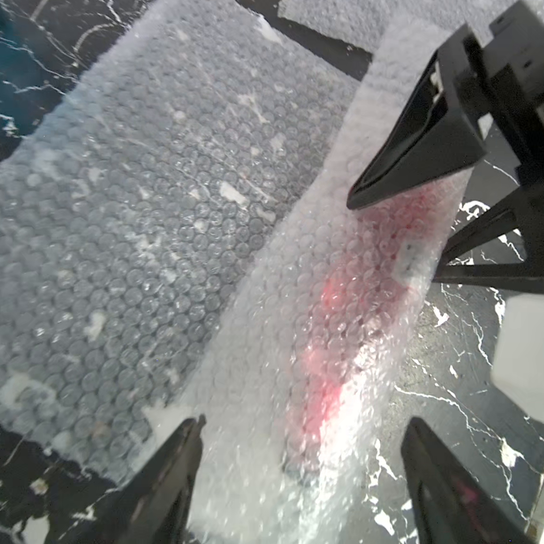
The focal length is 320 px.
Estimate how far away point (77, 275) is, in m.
0.191
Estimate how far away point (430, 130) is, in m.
0.119
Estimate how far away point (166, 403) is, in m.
0.184
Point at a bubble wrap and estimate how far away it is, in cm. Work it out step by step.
Position in the image: (46, 311)
Opposite edges: (13, 153), (234, 290)
Size in the image = √((234 − 13)² + (290 − 153)²) = 260 px
Real size ≈ 16.0 cm
Distance = focal length × real size / size in the image = 320 × 16.0 / 260 = 19.7 cm
